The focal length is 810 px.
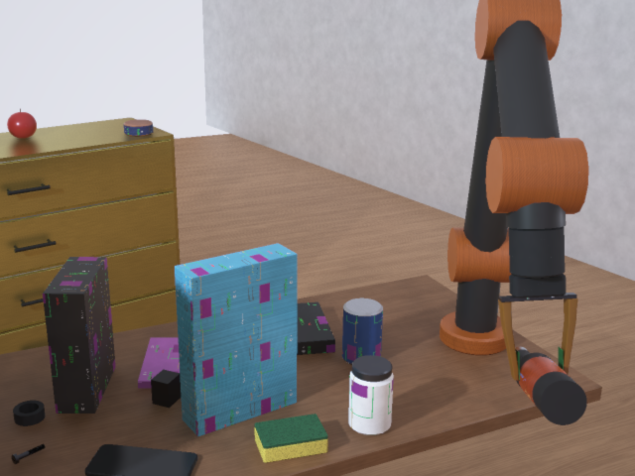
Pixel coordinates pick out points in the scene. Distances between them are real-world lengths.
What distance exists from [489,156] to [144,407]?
70.7cm

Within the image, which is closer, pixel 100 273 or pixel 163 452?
pixel 163 452

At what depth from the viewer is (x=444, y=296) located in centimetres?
182.3

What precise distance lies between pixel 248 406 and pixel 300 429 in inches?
4.53

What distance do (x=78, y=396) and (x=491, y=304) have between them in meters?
0.772

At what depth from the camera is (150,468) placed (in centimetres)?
120.1

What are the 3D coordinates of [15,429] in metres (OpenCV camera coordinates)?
(-0.487, 0.309, 1.304)

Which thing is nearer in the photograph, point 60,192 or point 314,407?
point 314,407

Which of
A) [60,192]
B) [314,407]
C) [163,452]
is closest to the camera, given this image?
[163,452]

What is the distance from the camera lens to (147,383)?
4.684 feet

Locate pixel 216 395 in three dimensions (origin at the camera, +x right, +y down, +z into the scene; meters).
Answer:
(-0.160, 0.250, 1.289)

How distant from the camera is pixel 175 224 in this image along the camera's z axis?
8.170 ft

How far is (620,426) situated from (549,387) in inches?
61.48

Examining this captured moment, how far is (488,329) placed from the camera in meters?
1.575

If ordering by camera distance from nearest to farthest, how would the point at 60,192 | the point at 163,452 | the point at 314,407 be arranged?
the point at 163,452
the point at 314,407
the point at 60,192

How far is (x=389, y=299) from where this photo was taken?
179.9 cm

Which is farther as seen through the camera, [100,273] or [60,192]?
[60,192]

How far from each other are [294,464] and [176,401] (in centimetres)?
27.0

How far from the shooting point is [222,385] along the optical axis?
129.0cm

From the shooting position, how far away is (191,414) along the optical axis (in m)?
1.296

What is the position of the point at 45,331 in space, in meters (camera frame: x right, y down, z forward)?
(-0.781, 0.269, 2.322)

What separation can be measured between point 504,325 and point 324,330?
1.693 ft

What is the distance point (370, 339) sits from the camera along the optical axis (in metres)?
1.494
